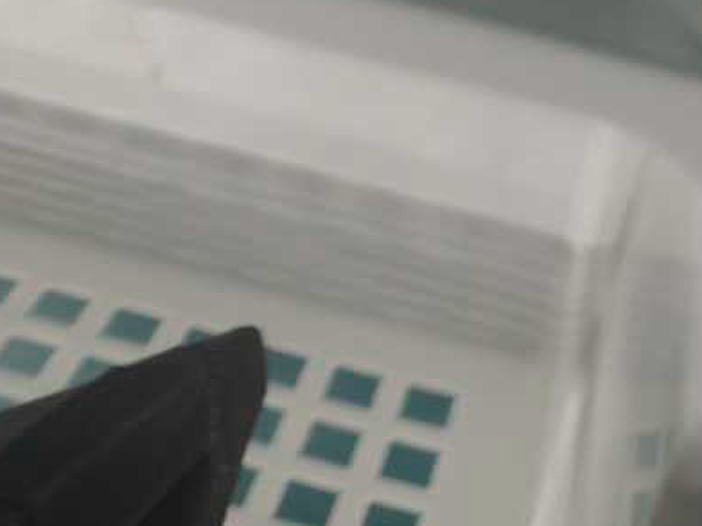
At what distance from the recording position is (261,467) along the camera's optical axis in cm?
21.9

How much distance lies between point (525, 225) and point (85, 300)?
9.4 centimetres

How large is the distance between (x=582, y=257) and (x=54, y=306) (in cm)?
10.9

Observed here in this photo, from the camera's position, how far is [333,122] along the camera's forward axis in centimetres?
22.6

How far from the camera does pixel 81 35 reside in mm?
232

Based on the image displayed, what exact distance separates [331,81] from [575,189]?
0.050 meters

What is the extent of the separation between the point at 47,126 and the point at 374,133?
70mm

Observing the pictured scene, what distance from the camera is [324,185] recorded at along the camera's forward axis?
0.235 m

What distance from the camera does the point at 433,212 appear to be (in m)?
0.231

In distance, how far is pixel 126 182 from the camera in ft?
0.814

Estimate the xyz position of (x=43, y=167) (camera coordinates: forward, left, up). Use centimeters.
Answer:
(25.2, 6.4, 2.0)

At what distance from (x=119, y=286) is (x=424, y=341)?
66 millimetres

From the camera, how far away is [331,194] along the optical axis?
0.235 m

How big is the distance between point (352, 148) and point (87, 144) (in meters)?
0.057

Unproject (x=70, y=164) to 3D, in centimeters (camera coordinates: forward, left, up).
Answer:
(25.0, 5.8, 2.0)

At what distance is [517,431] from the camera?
8.98 inches

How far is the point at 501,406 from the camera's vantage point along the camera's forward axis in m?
0.233

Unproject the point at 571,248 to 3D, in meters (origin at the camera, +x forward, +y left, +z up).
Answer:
(0.226, -0.043, 0.003)
